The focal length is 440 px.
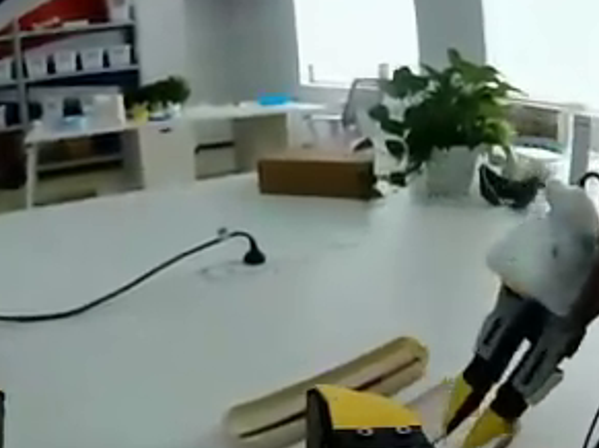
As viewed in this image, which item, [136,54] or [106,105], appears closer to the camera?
[106,105]

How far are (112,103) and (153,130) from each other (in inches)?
23.84

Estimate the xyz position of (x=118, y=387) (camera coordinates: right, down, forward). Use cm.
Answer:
(-19.0, 18.6, 43.0)

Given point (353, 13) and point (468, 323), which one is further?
point (353, 13)

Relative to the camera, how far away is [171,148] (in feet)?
10.089

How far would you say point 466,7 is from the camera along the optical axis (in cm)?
272.7

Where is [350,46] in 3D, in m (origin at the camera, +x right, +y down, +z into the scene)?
(0.581, -1.706, 4.043)

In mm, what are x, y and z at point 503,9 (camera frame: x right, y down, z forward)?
(1511, -1377, 2514)

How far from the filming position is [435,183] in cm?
114.9

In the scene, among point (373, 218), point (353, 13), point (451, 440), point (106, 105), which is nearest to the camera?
point (451, 440)

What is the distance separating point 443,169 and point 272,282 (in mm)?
655

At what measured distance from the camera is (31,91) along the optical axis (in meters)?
4.588

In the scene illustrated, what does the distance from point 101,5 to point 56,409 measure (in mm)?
6136

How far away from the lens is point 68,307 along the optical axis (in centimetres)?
57.7

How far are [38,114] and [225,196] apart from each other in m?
4.862

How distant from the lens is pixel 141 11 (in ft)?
16.783

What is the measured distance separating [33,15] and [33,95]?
48.15 inches

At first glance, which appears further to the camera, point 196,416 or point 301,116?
point 301,116

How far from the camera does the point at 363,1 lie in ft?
12.214

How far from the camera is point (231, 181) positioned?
1289mm

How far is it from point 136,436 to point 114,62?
564.6 centimetres

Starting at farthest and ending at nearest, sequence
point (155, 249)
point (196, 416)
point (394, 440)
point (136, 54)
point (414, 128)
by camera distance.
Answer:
point (136, 54)
point (414, 128)
point (155, 249)
point (196, 416)
point (394, 440)

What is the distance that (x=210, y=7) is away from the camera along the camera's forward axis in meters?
5.698
